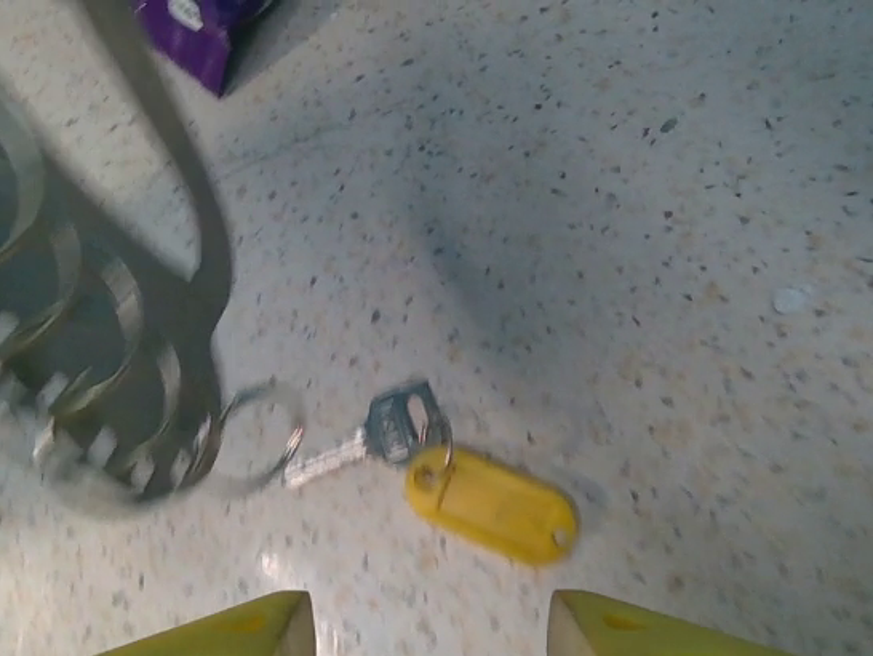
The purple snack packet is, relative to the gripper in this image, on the left.
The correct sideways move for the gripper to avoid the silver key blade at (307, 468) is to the right.
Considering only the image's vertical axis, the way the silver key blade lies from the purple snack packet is down.
